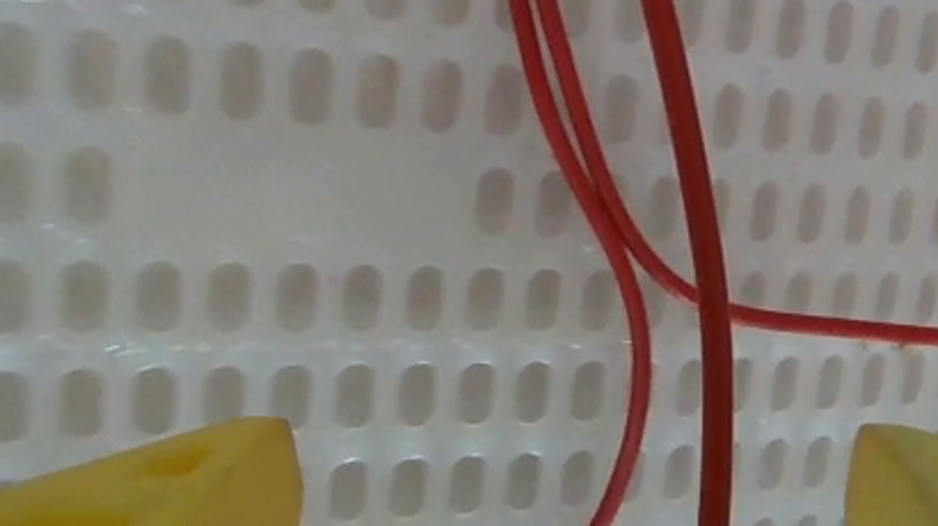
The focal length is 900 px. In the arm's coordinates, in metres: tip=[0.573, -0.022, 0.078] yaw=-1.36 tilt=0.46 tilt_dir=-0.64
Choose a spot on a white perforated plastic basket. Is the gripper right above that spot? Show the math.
White perforated plastic basket: pixel (191, 147)
Going straight down, the gripper lands at: (467, 308)
Offset right in the picture ~ -0.038 m
Offset up in the picture ~ 0.028 m
Picture right, in the arm's axes = (cos(yaw), sin(yaw)) = (cos(-1.36), sin(-1.36)) = (0.209, -0.978)
Picture up, in the arm's axes = (-sin(yaw), cos(yaw)) = (0.978, 0.209)
Move = offset right * picture right + offset up * picture up = -0.038 * (0.209, -0.978) + 0.028 * (0.978, 0.209) = (0.019, 0.043) m
Goal = tip + move = (0.573, -0.022) + (0.019, 0.043) = (0.592, 0.021) m
Distance to move = sqrt(0.019**2 + 0.043**2) = 0.047 m
Lined up (within 0.02 m)? 0.047 >= 0.02, so no
